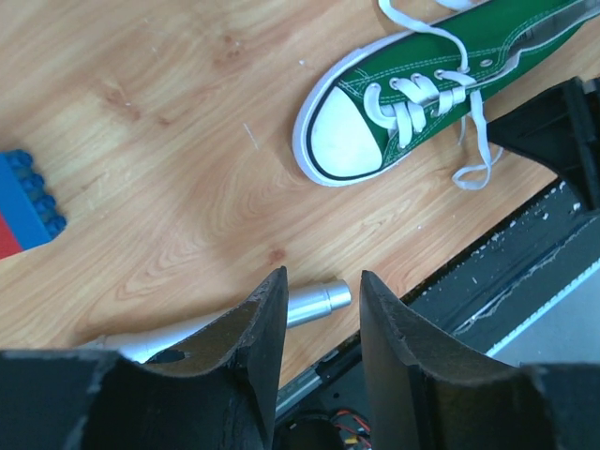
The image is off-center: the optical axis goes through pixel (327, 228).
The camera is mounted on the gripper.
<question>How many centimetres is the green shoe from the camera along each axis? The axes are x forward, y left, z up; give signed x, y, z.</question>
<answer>(30.3, -6.8, 11.2)</answer>
